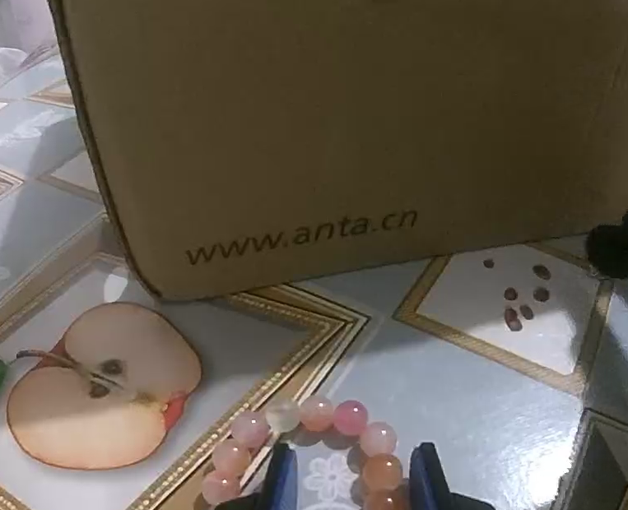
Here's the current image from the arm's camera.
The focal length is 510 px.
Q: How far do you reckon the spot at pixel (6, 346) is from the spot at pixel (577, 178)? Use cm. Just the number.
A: 21.2
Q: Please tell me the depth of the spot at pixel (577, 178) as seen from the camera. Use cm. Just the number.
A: 16.3
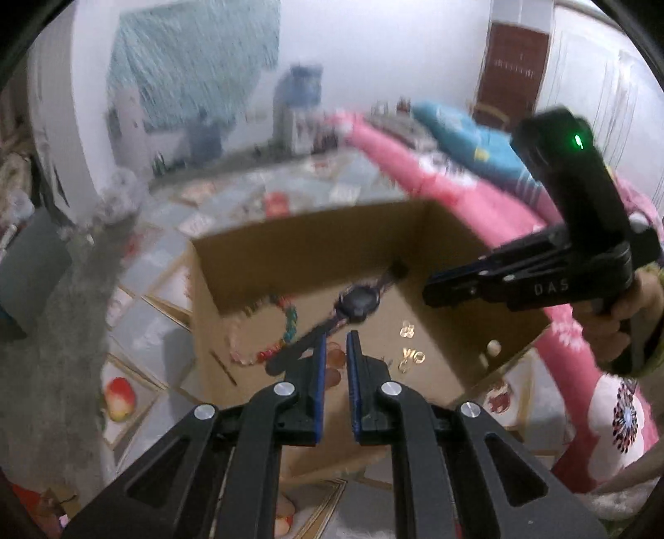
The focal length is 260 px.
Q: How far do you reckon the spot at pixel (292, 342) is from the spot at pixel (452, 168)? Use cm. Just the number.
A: 62.6
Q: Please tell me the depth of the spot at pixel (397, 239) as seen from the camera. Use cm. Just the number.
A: 32.1
